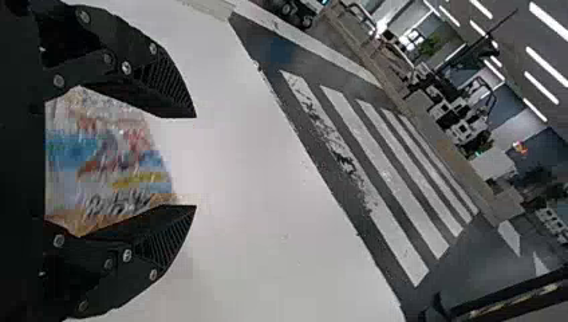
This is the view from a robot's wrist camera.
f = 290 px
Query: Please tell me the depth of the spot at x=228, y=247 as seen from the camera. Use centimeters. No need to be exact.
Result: 34
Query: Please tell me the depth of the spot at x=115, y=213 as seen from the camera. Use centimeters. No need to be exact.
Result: 27
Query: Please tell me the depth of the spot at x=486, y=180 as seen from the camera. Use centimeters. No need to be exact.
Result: 770
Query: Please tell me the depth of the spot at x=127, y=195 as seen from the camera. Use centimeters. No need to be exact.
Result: 29
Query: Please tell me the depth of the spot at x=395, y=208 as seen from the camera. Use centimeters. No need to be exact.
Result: 275
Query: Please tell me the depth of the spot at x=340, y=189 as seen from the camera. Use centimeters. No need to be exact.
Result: 226
